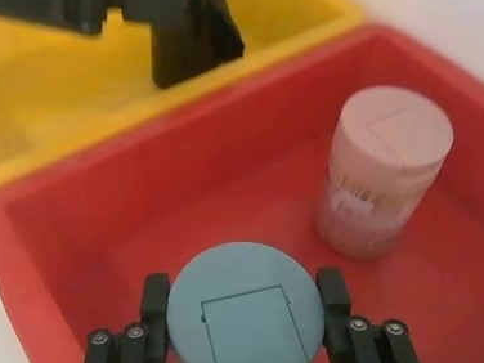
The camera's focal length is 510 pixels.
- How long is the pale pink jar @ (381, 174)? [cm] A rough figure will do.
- 9 centimetres
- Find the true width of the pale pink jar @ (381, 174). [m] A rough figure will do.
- 0.05 metres
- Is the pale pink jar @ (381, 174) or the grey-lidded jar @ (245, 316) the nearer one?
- the grey-lidded jar
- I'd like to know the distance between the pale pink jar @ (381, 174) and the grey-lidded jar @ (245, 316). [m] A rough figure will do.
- 0.09 metres
